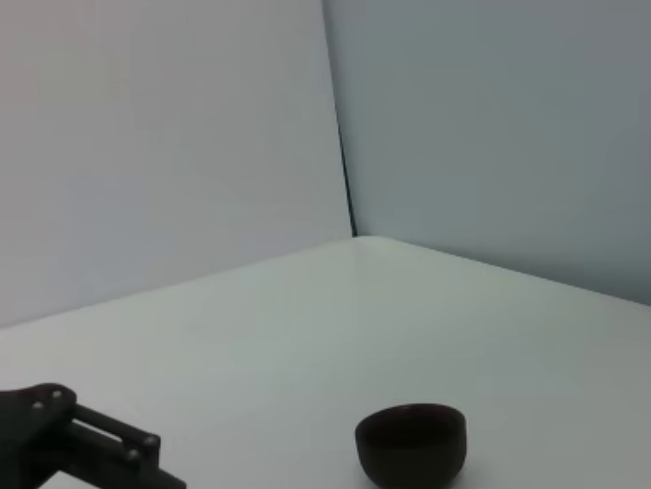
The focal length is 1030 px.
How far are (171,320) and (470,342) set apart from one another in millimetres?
254

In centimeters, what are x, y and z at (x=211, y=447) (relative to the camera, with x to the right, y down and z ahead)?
(-6.0, 10.7, 55.0)

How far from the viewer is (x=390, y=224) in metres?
0.941

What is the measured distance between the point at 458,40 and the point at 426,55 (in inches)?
1.79

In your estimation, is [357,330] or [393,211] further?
[393,211]

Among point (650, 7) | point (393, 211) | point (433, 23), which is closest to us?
point (650, 7)

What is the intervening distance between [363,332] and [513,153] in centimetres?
18.8

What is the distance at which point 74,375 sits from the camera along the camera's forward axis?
0.697m

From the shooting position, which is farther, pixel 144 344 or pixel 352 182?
pixel 352 182

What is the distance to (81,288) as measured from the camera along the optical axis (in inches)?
34.14

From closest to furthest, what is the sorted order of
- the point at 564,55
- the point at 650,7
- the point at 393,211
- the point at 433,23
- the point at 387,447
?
the point at 387,447 → the point at 650,7 → the point at 564,55 → the point at 433,23 → the point at 393,211

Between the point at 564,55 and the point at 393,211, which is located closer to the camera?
the point at 564,55

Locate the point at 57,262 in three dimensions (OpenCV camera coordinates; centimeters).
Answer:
(-21.7, 1.5, 85.5)

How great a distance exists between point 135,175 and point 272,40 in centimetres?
17.1

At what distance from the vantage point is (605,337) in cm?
62.1

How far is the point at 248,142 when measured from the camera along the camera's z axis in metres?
0.920

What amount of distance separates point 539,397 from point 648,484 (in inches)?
4.42

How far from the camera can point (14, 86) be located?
0.822m

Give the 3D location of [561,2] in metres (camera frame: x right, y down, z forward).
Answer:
(0.158, -0.162, 0.693)

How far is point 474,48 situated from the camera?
0.781 meters

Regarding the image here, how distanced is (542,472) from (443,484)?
47 millimetres

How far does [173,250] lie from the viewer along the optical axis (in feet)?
2.953

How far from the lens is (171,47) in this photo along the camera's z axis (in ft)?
2.877
